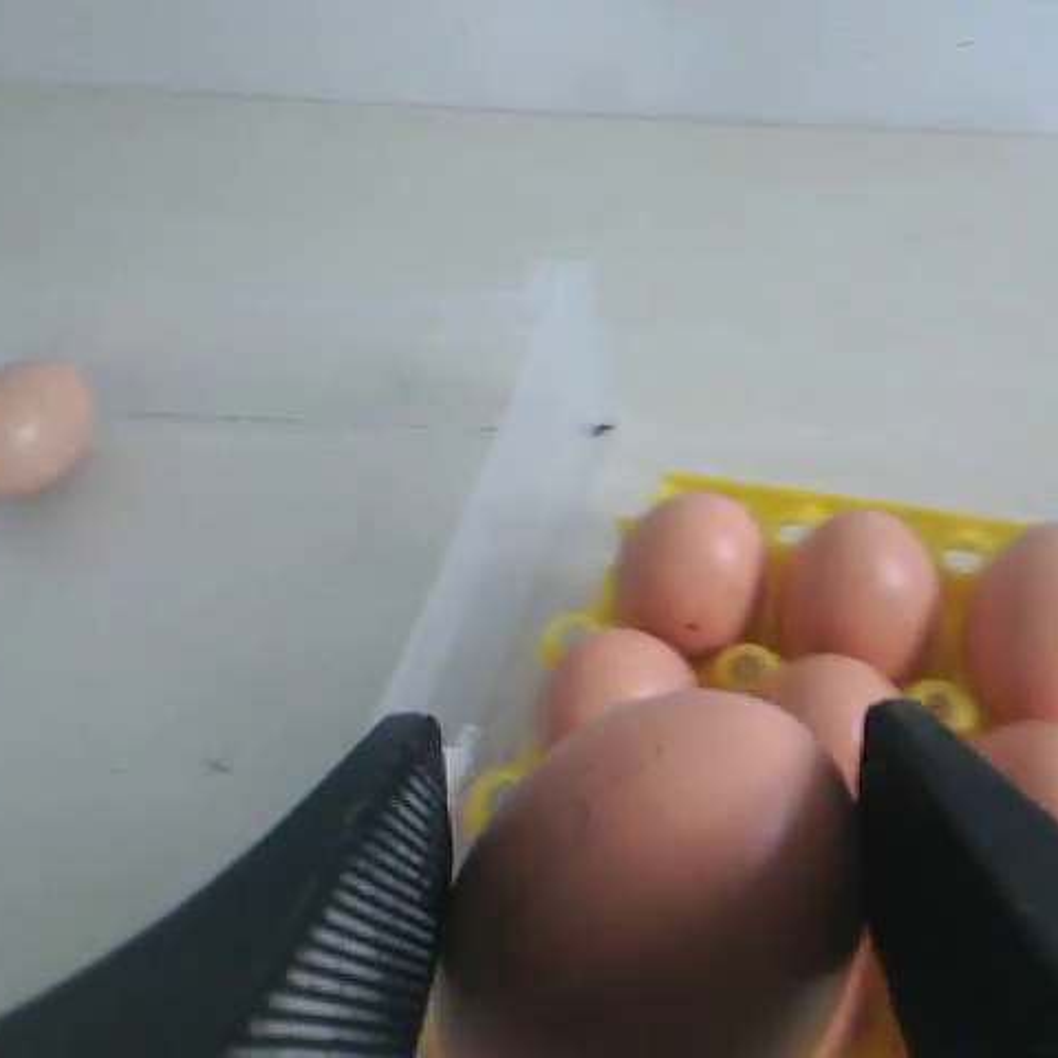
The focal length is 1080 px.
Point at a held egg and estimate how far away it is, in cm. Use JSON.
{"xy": [662, 904], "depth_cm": 9.6}
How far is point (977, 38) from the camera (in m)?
0.487
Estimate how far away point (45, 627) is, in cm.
36.9
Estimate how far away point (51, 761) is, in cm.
33.4
